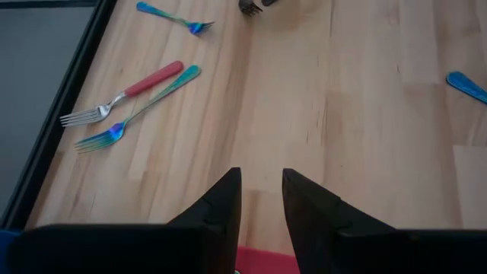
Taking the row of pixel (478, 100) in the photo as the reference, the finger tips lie below it.
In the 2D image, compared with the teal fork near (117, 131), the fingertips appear lower.
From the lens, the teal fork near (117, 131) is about 14.0 inches away.
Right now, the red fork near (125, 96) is 13.2 inches from the gripper tips.
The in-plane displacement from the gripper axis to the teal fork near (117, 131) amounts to 7.7 inches to the left and 2.2 inches down.
